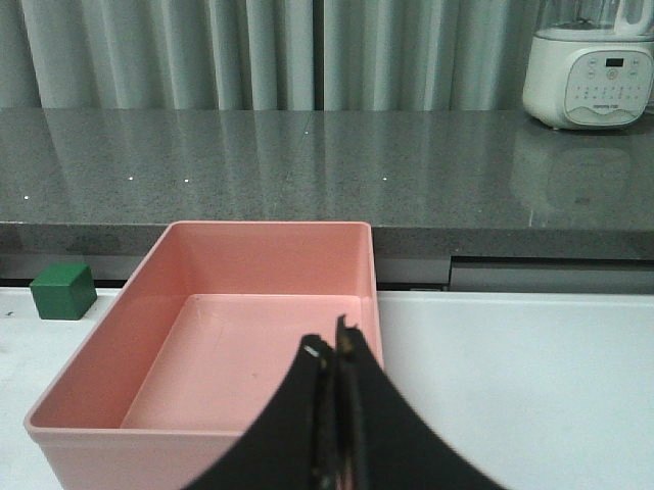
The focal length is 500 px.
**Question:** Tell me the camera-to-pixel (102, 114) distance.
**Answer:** 45.0 in.

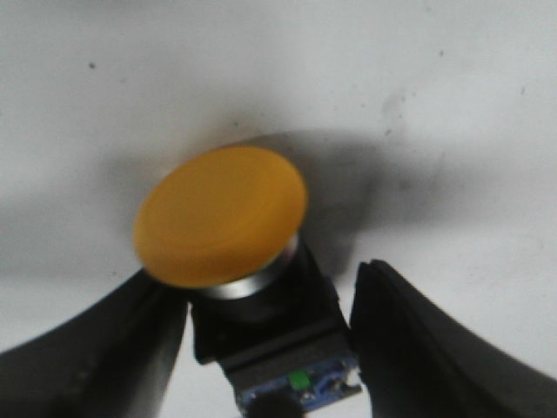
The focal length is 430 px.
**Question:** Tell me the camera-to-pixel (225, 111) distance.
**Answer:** 3.7 in.

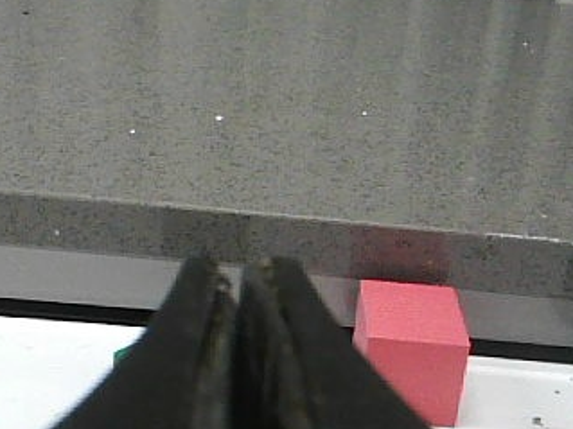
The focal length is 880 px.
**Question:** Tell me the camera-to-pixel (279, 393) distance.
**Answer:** 3.7 in.

